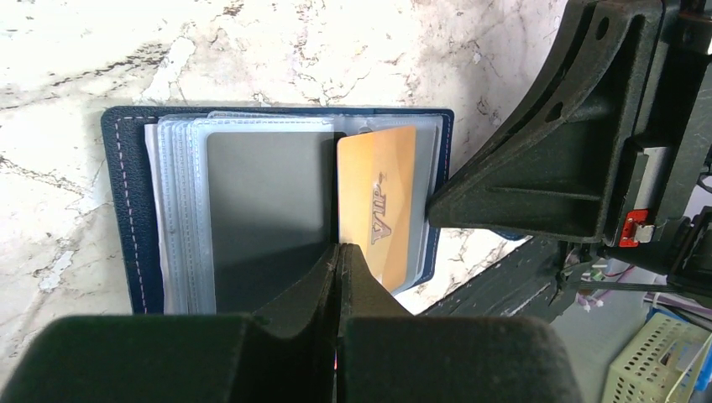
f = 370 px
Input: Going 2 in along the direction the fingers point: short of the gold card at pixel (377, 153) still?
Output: nope
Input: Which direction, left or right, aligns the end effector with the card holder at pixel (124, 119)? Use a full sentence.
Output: Relative to my fingers, the card holder at pixel (124, 119) is on my left.
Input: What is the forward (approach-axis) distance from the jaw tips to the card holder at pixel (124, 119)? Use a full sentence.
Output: Along the tool axis, the card holder at pixel (124, 119) sits beyond the tool tip by 8 mm.
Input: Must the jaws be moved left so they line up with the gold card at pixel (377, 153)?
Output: nope
